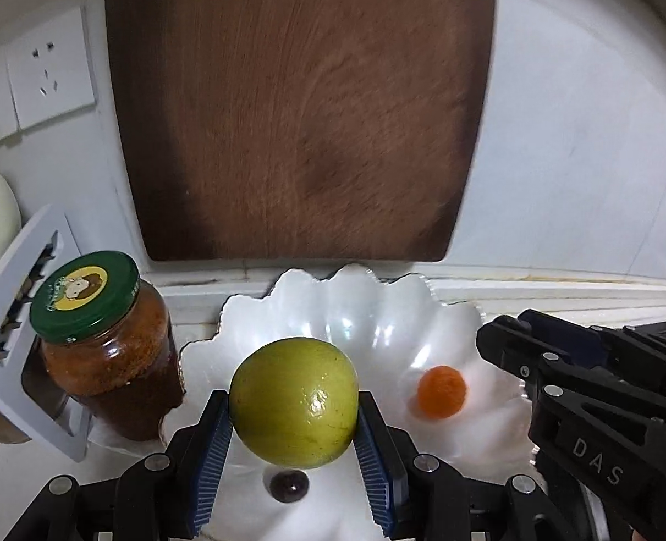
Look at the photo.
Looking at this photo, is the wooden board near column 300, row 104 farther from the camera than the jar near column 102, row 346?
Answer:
yes
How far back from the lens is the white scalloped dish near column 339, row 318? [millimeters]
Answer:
322 millimeters
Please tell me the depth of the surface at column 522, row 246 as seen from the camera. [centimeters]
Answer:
35.1 centimeters
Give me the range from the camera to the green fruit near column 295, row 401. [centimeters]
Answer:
9.4 centimeters
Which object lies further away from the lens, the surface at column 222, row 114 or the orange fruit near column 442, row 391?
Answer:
the orange fruit near column 442, row 391
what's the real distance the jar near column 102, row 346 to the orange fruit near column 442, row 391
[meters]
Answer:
0.251 meters
